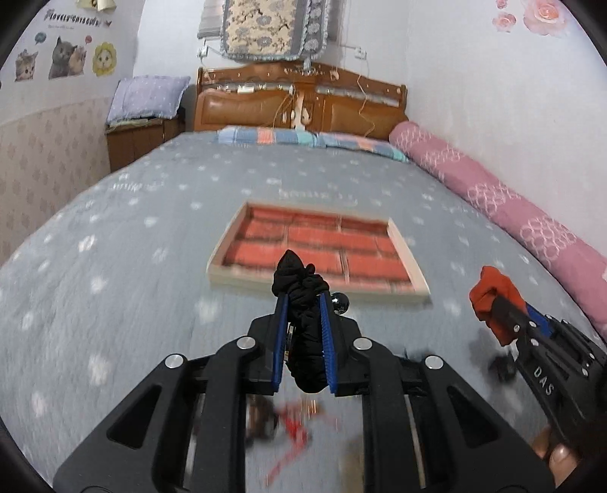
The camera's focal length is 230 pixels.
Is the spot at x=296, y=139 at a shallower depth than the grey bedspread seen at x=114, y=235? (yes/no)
No
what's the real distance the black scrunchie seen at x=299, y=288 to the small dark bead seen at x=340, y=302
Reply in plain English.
Straight line: 0.026 meters.
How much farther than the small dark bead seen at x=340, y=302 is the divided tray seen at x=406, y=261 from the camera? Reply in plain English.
By about 0.277 meters.
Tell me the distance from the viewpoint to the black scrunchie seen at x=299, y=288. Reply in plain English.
Depth: 0.127 meters.
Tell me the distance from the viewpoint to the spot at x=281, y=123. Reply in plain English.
About 1.630 meters from the camera.
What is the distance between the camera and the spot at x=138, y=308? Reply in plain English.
Around 0.256 meters.
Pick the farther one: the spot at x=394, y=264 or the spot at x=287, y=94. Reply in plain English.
The spot at x=287, y=94 is the more distant one.
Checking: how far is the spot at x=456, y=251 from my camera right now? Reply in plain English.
Estimated at 0.493 meters.
